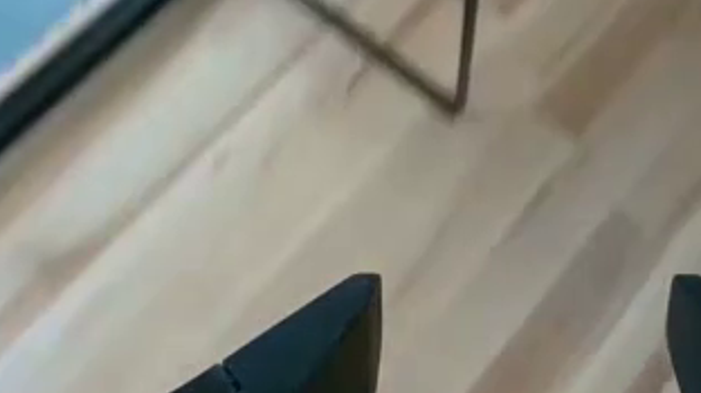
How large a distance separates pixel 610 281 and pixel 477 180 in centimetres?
10.4

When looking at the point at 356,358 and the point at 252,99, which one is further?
the point at 252,99

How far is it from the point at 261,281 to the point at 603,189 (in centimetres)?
22.0

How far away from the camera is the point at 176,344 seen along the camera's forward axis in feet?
1.48

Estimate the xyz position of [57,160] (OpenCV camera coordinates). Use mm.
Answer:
(-182, -23, 494)

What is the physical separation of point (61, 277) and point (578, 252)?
1.027 ft

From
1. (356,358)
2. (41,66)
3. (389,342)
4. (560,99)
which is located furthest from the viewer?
(41,66)

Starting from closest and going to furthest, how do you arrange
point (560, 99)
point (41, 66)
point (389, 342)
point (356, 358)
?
point (356, 358), point (389, 342), point (560, 99), point (41, 66)

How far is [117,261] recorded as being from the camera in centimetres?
46.9

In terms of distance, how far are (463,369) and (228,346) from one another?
0.455ft

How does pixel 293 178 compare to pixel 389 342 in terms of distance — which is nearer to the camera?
pixel 389 342

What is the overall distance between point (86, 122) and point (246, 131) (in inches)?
4.04

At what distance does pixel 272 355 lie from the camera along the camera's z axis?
0.259 feet

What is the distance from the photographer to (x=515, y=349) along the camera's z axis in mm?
423

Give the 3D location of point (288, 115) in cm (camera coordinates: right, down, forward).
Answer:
(-3.8, -5.3, 48.7)

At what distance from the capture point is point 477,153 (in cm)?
46.4

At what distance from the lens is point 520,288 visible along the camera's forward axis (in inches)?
17.05

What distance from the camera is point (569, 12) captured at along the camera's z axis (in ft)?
1.60

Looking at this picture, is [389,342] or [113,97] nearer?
[389,342]

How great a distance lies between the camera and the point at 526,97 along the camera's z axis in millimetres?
471

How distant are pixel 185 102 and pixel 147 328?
0.481 ft

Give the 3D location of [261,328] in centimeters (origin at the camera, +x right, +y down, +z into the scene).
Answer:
(-5.0, 7.8, 44.6)

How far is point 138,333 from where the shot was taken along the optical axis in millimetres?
454
